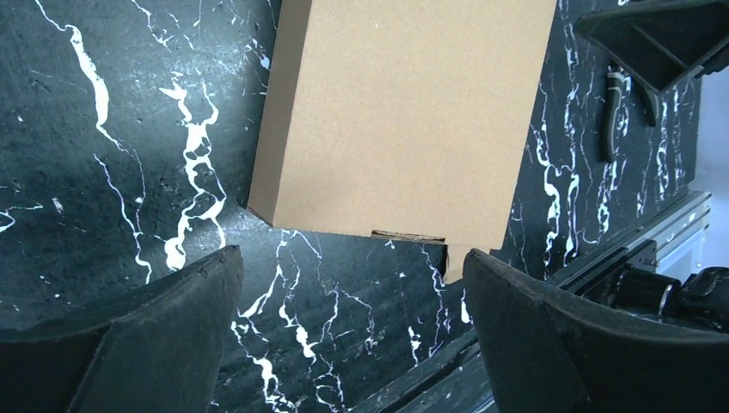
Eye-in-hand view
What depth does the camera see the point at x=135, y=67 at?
approximately 199 millimeters
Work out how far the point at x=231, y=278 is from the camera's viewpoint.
approximately 137 millimeters
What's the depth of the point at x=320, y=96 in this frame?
approximately 189 millimeters
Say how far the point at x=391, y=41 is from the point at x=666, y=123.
approximately 530 millimeters
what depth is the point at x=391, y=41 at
approximately 205 millimeters
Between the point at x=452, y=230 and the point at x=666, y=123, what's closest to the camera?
the point at x=452, y=230
